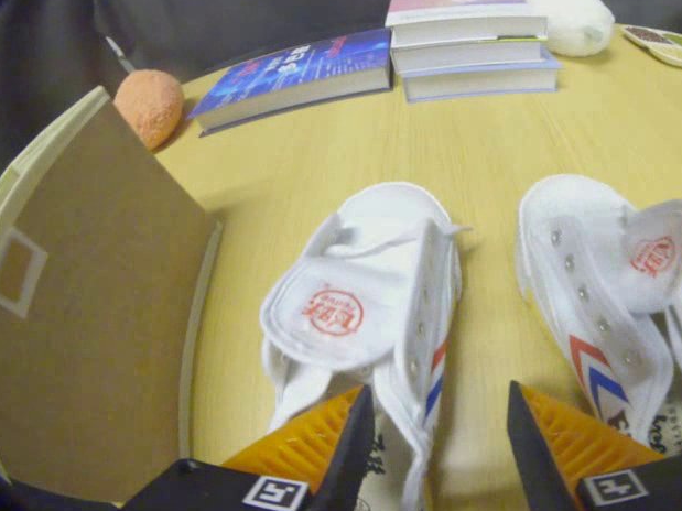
> What's the depth to the point at (425, 1)? Answer in m. Answer in JSON.
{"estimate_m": 0.34}
> Where in the image do you see a blue book, and how far from the camera (in m)? Answer in JSON.
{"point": [291, 73], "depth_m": 0.42}
> Estimate the real-world distance between the point at (549, 347) and the point at (530, 105). Answer in m. Answer in JSON.
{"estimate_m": 0.28}
